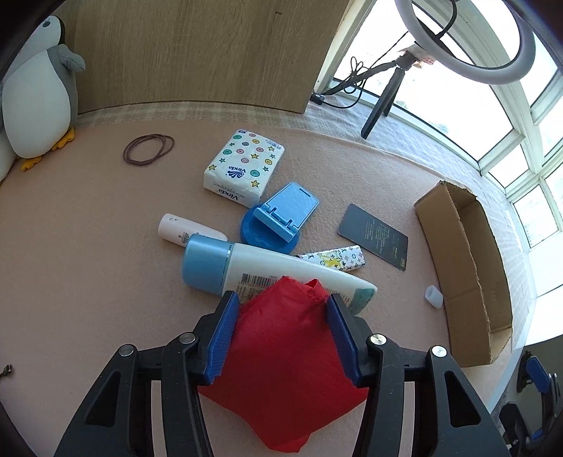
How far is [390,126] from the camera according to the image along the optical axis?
40.7 cm

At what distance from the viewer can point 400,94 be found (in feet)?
1.381

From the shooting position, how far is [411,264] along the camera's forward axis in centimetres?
23.2

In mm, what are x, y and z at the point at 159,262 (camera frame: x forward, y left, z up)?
(151, 97, -18)

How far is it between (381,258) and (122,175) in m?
0.288

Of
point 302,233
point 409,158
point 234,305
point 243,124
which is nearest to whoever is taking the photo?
point 234,305

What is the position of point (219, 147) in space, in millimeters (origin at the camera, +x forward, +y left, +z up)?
(219, 71, 103)

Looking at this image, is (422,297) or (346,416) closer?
(346,416)

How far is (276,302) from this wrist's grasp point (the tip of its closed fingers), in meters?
0.026

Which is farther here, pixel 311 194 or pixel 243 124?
pixel 243 124

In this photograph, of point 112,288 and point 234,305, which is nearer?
point 234,305

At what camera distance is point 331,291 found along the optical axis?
147 millimetres

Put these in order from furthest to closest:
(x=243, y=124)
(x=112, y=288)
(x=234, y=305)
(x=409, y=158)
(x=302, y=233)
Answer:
(x=409, y=158)
(x=243, y=124)
(x=302, y=233)
(x=112, y=288)
(x=234, y=305)

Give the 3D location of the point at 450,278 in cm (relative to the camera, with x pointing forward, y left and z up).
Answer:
(21.4, -21.6, -5.0)

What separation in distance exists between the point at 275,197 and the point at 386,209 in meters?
0.157

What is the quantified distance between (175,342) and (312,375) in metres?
0.069

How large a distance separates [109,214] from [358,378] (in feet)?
0.707

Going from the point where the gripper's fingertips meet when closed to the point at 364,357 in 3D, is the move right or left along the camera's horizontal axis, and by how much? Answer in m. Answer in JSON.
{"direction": "right", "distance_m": 0.030}

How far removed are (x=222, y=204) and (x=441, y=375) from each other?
195 mm

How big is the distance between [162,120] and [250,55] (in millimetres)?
145

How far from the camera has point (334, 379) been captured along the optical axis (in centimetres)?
9.5

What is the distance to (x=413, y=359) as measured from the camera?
6.4 centimetres

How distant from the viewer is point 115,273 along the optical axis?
0.134 m

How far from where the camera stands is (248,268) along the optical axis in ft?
0.440

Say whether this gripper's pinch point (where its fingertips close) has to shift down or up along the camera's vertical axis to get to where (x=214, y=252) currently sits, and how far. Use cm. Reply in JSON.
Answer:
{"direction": "up", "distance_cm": 2.7}

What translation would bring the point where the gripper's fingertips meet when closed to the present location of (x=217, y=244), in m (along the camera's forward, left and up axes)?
(0.005, 0.042, 0.032)

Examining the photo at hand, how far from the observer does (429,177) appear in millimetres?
358
